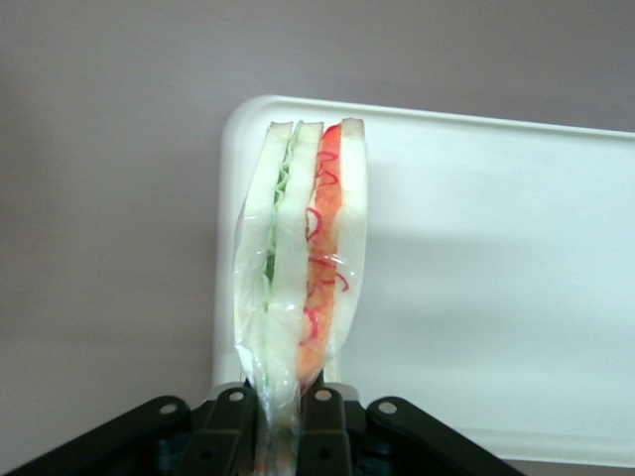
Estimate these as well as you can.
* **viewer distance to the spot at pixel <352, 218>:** 0.13 metres
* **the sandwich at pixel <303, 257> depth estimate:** 0.13 metres
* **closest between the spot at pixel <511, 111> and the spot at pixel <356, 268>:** The spot at pixel <356, 268>
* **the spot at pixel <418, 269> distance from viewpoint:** 0.29 metres
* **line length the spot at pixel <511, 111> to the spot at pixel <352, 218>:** 0.21 metres
